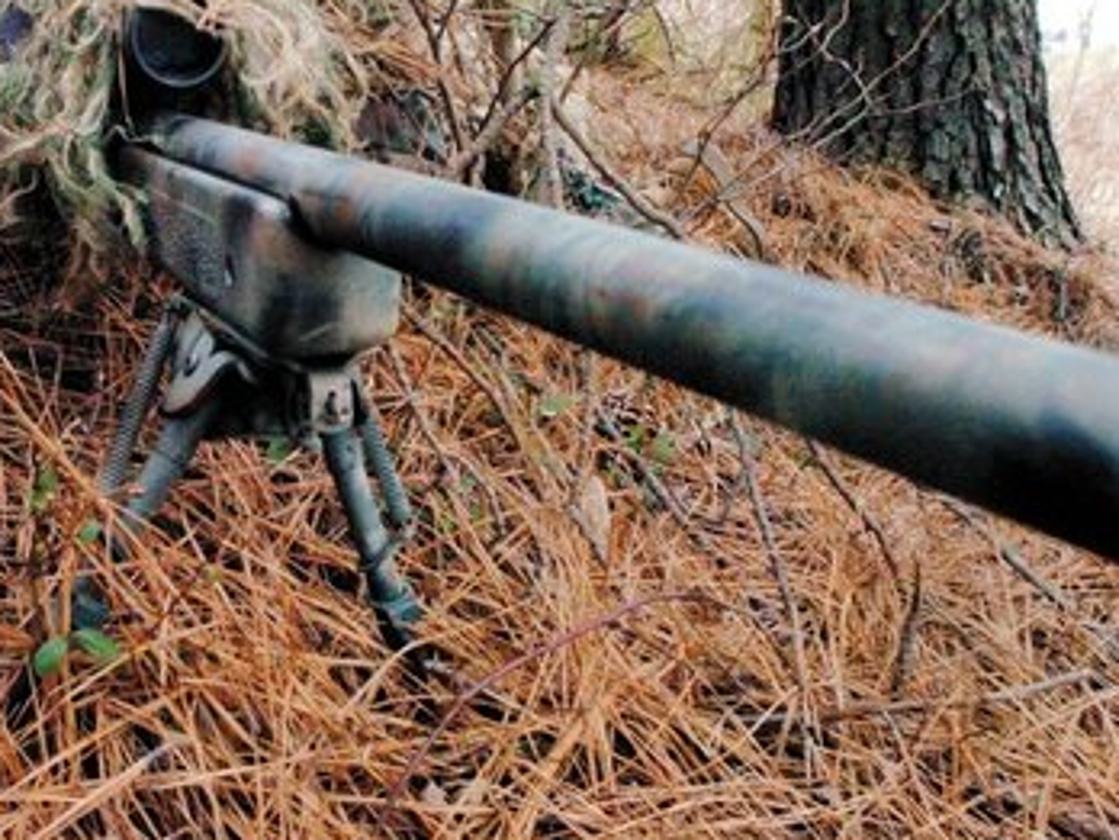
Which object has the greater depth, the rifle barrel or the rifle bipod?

The rifle bipod.

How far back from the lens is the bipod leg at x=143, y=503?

0.683 m.

